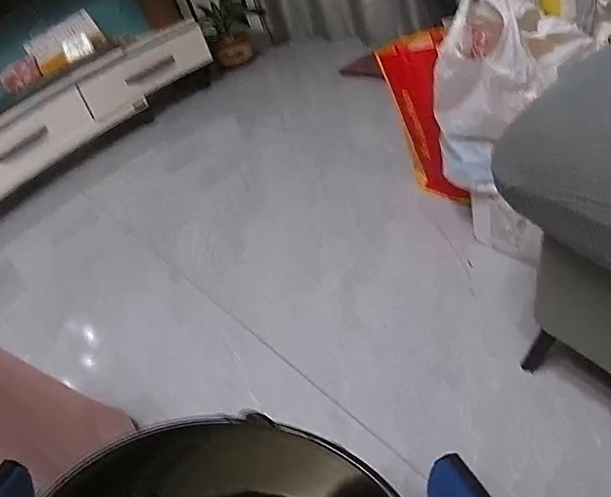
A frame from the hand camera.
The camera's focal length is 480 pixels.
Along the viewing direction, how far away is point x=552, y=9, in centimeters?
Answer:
Approximately 81.0 centimeters.
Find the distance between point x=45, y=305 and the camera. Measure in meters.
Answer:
About 1.096 meters from the camera.
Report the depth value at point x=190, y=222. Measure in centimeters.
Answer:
Depth: 121.5 centimeters.
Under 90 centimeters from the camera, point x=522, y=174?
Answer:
yes
